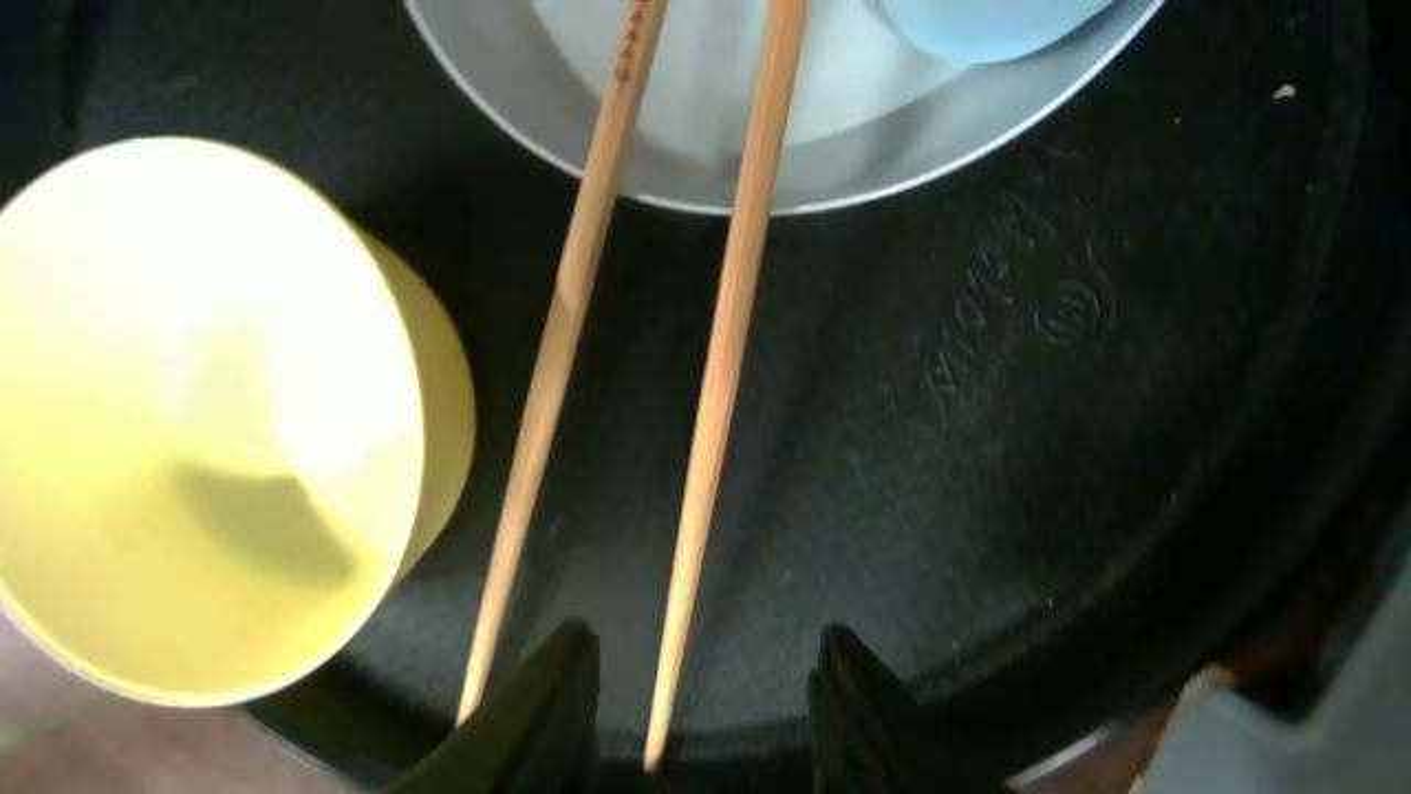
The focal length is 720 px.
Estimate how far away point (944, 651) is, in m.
0.174
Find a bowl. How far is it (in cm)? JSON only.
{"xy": [237, 409], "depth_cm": 19.7}
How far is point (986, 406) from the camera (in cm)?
16.8
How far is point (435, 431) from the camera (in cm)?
15.3
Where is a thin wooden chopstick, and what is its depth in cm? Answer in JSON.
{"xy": [684, 603], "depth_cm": 18.3}
